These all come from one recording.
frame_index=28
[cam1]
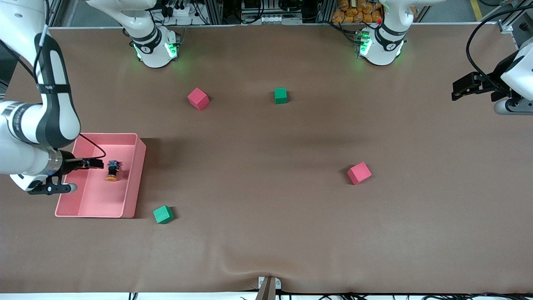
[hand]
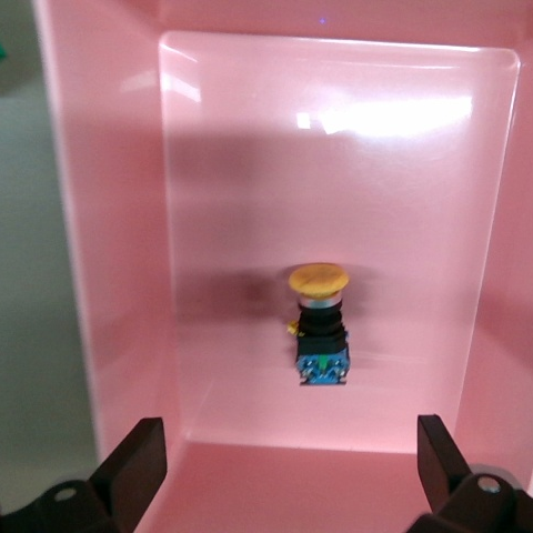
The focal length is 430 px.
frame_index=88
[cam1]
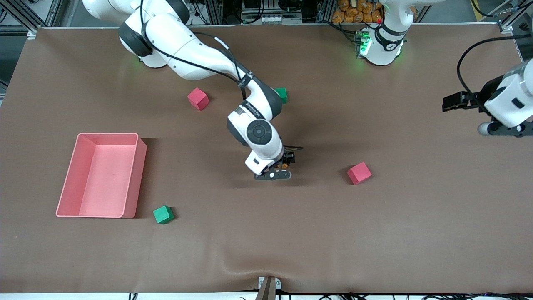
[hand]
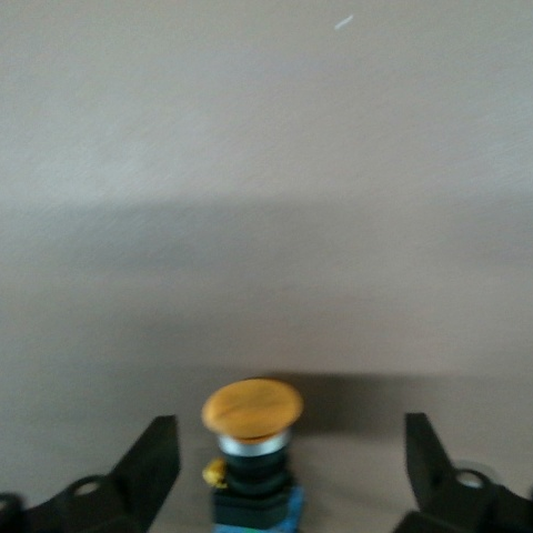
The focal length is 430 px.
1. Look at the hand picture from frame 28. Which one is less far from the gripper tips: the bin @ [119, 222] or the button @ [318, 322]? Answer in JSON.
{"estimate": "button"}
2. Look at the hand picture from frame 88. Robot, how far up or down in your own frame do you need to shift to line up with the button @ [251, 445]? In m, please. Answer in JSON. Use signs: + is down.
{"down_m": 0.011}
